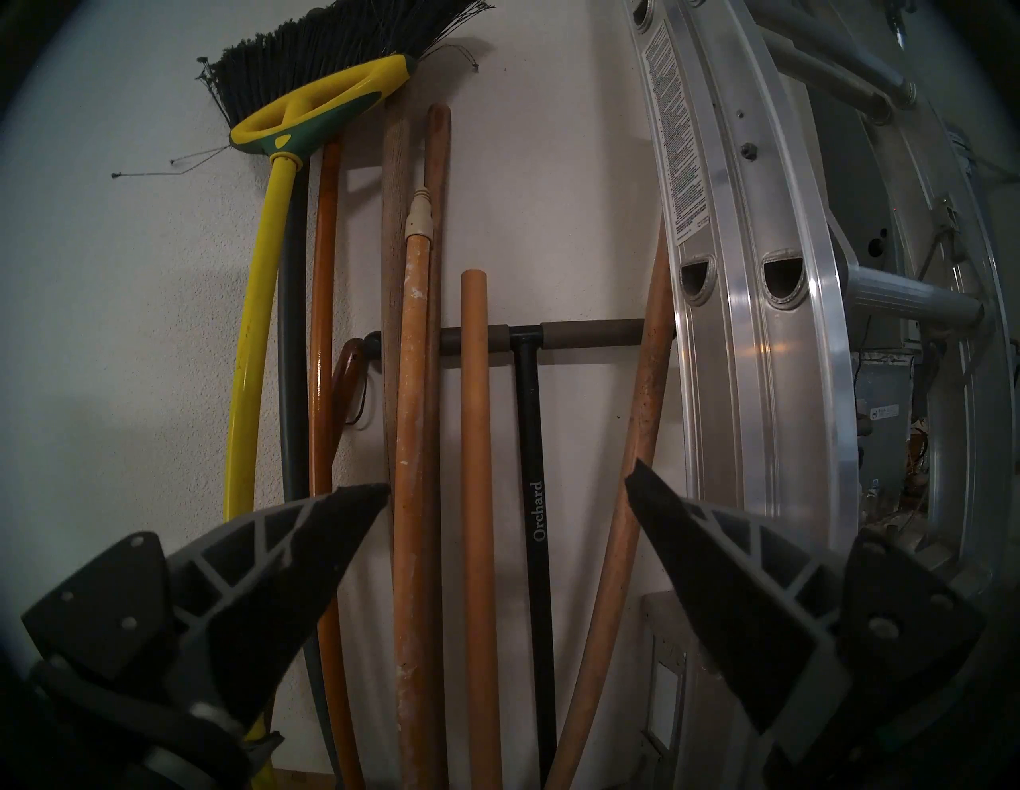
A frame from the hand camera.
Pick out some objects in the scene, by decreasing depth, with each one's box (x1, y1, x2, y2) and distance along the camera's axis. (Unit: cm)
1. black T-handle tool: [364, 319, 643, 786], 47.7 cm
2. brown wooden cane: [330, 338, 367, 459], 45.6 cm
3. brown wooden cane: [422, 104, 451, 790], 45.1 cm
4. brown wooden cane: [381, 86, 411, 486], 41.5 cm
5. brown wooden cane: [545, 226, 674, 790], 40.8 cm
6. brown wooden cane: [309, 139, 365, 790], 38.5 cm
7. brown wooden cane: [461, 270, 502, 788], 33.0 cm
8. brown wooden cane: [392, 189, 440, 788], 31.0 cm

